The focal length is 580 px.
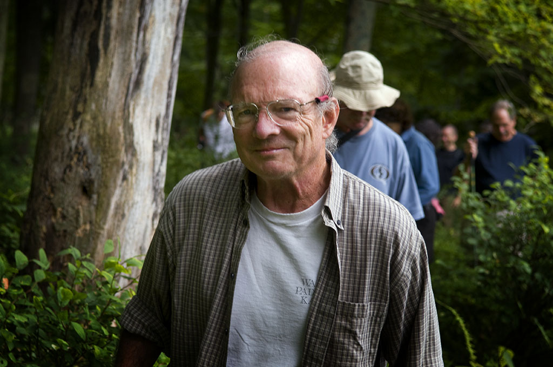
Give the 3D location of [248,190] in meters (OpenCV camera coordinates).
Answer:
(-0.11, 0.03, 2.23)

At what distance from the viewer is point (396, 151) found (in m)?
4.25

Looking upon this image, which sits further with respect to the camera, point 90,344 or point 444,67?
point 444,67

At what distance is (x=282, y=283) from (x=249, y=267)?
14 centimetres

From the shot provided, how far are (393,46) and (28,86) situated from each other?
8981 millimetres

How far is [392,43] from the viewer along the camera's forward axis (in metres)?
15.2

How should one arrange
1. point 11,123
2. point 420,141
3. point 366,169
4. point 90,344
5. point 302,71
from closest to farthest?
point 302,71, point 90,344, point 366,169, point 420,141, point 11,123

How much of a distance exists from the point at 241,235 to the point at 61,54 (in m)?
1.98

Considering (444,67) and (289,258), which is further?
(444,67)

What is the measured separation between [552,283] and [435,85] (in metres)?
15.8

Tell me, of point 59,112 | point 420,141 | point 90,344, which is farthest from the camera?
point 420,141

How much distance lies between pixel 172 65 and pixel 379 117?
2.58 metres

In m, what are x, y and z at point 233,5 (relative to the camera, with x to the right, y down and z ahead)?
(-1.18, -4.89, 15.94)

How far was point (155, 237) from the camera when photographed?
227 cm

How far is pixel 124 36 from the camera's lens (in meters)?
3.41

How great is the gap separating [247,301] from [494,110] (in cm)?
589

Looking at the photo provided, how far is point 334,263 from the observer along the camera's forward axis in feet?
6.79

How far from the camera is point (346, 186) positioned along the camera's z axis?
220cm

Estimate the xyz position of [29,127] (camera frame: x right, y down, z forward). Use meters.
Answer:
(-5.43, -1.24, 12.74)

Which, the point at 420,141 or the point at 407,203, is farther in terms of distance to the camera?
the point at 420,141

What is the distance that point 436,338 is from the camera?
215 centimetres

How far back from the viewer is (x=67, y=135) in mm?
3383

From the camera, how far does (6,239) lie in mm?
4020
